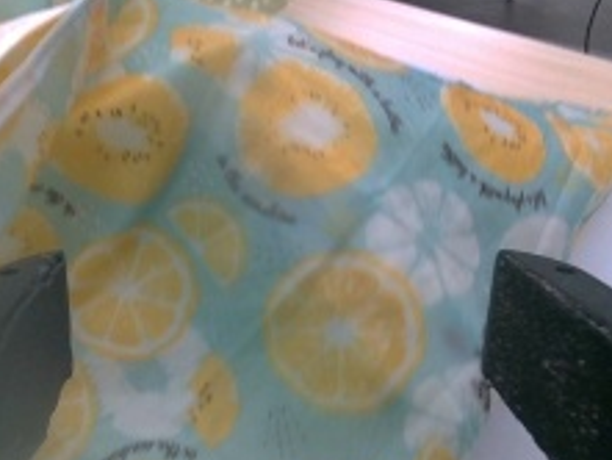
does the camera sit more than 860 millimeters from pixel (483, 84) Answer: nope
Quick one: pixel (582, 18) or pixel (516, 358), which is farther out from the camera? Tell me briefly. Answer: Farther: pixel (582, 18)
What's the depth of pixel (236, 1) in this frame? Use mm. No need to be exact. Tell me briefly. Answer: About 461 millimeters.
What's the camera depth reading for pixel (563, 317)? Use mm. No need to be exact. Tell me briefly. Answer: Looks like 85 millimeters.
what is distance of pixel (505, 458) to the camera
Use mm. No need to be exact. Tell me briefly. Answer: The depth is 235 millimeters.
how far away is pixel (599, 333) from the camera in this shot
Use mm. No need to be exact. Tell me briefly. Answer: I'd say 79 millimeters.
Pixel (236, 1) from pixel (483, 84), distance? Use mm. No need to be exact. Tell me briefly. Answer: Best guess: 192 millimeters.
